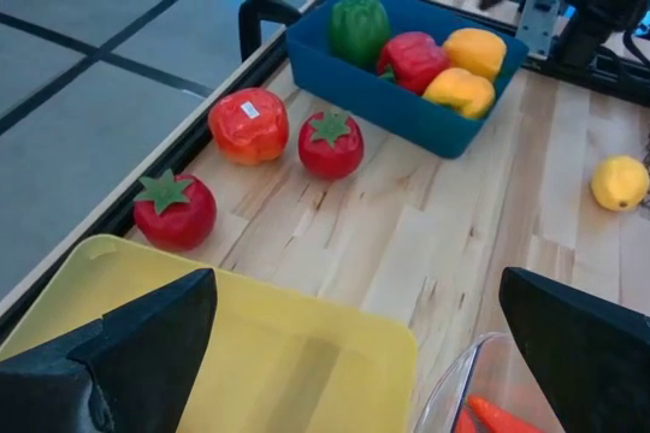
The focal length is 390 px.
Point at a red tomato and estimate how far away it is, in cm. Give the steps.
Location: (331, 143)
Edges: (331, 113), (331, 179)
Span in the image = 179 - 113 = 66 px
True span ≈ 6.4 cm
Depth = focal length · true span / span in the image = 390 · 6.4 / 66 = 37.8 cm
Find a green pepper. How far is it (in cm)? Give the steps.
Location: (360, 30)
Edges: (329, 34), (389, 34)
Span in the image = 389 - 329 = 60 px
True span ≈ 7.5 cm
Depth = focal length · true span / span in the image = 390 · 7.5 / 60 = 48.8 cm
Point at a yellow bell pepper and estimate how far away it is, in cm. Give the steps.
Location: (461, 90)
Edges: (435, 79), (491, 104)
Span in the image = √((491 - 435)² + (104 - 79)²) = 61 px
True span ≈ 6.5 cm
Depth = focal length · true span / span in the image = 390 · 6.5 / 61 = 41.6 cm
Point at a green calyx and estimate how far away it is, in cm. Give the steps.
Location: (165, 188)
Edges: (135, 200), (188, 185)
Span in the image = √((188 - 135)² + (200 - 185)²) = 55 px
True span ≈ 4.3 cm
Depth = focal length · true span / span in the image = 390 · 4.3 / 55 = 30.5 cm
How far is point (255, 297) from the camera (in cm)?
30.0
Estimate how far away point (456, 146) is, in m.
0.43
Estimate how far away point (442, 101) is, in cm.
41.9
